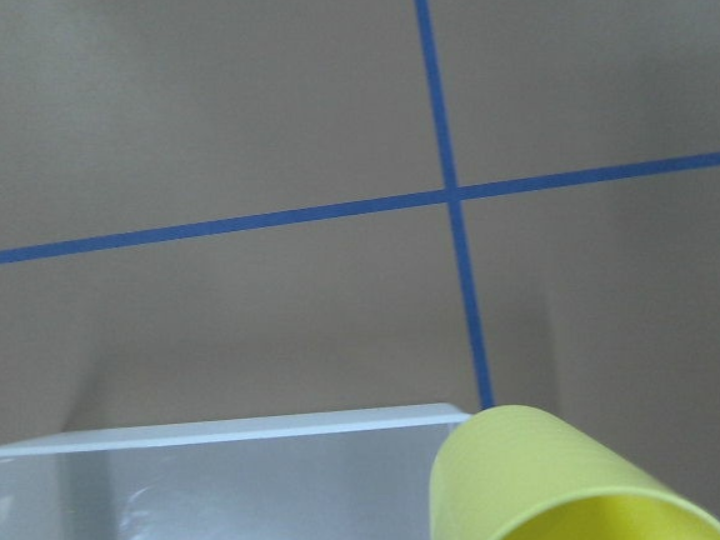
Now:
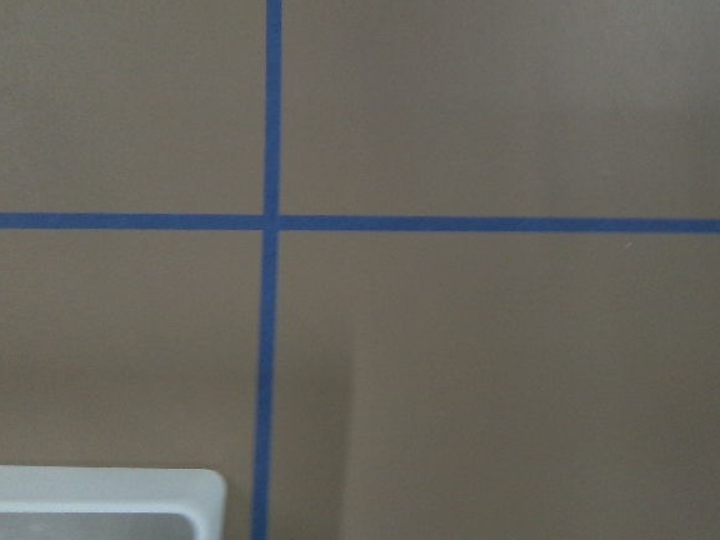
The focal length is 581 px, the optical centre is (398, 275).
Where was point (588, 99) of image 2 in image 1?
out of view
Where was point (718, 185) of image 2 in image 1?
out of view
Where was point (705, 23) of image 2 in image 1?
out of view
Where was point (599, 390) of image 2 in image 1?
out of view
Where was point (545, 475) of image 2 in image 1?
out of view
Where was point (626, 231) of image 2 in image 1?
out of view
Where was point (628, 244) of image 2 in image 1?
out of view
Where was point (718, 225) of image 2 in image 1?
out of view
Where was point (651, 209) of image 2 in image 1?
out of view
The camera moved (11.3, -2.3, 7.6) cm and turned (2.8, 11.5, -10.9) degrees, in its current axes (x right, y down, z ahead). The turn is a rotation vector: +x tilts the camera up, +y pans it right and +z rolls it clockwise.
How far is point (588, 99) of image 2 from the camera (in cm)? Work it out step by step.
In image 1: out of view, so can't triangulate
Estimated depth ≈ 40.7 cm
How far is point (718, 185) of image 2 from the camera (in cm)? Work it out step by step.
In image 1: out of view, so can't triangulate
Estimated depth ≈ 41.5 cm
